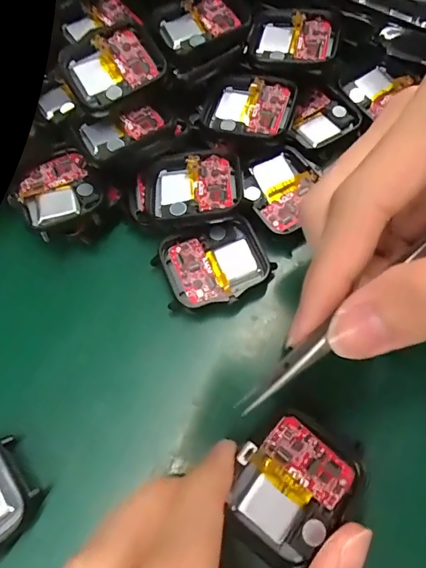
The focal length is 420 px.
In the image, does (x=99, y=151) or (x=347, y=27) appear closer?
(x=99, y=151)

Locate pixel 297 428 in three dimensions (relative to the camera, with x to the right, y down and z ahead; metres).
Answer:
(0.028, 0.048, 0.139)

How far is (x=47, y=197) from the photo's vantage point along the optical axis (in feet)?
0.611

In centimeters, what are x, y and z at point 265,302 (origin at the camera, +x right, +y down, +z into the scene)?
(2.3, 0.8, 18.5)

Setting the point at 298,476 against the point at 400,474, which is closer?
the point at 298,476

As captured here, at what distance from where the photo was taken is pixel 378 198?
4.88 inches

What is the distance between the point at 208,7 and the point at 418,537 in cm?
24.9

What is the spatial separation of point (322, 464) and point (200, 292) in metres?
0.080

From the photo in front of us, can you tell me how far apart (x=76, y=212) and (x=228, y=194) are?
0.219 ft

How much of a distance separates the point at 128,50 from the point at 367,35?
0.124 meters

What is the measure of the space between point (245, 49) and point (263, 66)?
1.3cm

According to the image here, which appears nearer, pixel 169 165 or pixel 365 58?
pixel 169 165

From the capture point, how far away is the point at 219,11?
0.201 meters

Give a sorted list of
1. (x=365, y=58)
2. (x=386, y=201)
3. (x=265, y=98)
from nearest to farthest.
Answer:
(x=386, y=201), (x=265, y=98), (x=365, y=58)

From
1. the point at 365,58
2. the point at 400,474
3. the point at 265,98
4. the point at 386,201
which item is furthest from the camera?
the point at 365,58

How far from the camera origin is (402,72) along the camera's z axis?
8.59 inches

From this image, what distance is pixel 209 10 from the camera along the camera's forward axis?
0.203 metres

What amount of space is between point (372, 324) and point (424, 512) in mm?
97

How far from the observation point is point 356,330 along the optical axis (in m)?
0.122

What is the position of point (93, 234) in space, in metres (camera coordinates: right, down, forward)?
(-0.054, -0.022, 0.187)

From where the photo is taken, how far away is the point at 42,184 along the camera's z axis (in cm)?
18.9

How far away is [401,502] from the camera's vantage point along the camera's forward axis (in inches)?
6.59

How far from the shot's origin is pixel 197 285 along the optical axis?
0.583 feet
